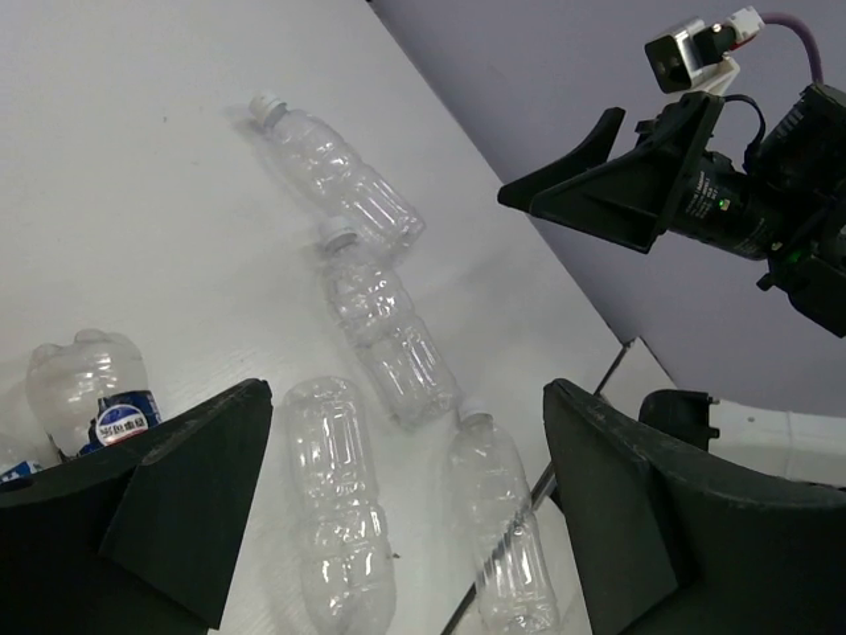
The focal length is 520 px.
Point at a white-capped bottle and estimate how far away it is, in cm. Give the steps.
Pixel: (315, 158)
Edge pixels: (252, 100), (411, 243)
Size in pixels = √((411 − 252)² + (243 − 100)²) = 214 px
Physical size ≈ 21.1 cm
Distance = focal length × physical size / size in pixels = 520 × 21.1 / 214 = 51.3 cm
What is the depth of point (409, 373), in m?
0.462
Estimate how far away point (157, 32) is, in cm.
51.4
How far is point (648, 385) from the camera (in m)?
0.791
